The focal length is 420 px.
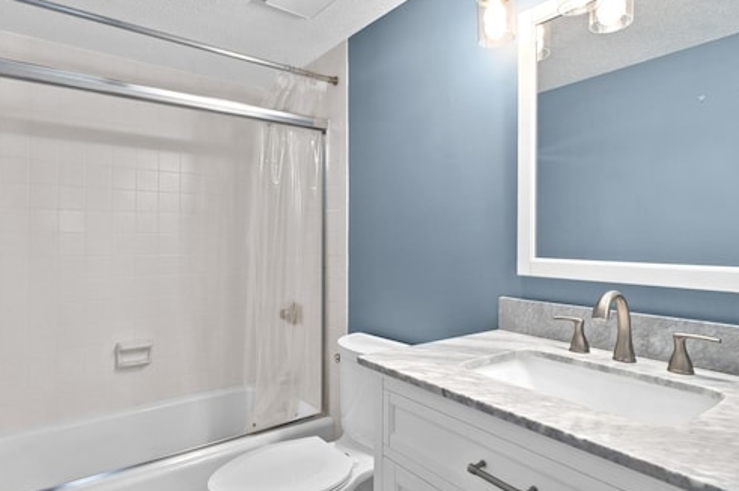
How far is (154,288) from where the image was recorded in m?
2.30

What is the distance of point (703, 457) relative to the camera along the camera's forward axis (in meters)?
0.58

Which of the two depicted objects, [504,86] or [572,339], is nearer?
[572,339]

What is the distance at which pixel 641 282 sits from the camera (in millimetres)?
1110

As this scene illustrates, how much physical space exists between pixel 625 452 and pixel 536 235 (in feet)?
2.72

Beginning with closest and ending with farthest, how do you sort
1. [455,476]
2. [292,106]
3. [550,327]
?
[455,476] → [550,327] → [292,106]

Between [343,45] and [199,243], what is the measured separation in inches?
53.9

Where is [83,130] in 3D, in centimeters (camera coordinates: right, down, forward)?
(-148, -59, 208)

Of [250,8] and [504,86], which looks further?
[250,8]

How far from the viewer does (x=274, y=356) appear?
216 cm

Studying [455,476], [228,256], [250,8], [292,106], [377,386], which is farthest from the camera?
[228,256]

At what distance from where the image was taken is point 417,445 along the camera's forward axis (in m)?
0.93

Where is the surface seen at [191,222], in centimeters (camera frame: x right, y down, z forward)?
(-106, -14, 243)

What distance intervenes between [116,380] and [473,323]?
6.20ft

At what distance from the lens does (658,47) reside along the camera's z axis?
1109mm

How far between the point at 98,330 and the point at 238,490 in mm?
1358

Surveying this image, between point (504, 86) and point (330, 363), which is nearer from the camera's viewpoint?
point (504, 86)

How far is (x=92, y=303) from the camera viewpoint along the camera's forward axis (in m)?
2.10

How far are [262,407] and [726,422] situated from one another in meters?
1.87

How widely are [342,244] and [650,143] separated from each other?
136 cm

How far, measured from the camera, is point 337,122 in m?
2.18

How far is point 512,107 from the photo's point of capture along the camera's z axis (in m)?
1.41

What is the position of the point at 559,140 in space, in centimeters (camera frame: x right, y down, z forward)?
(56, -31, 130)
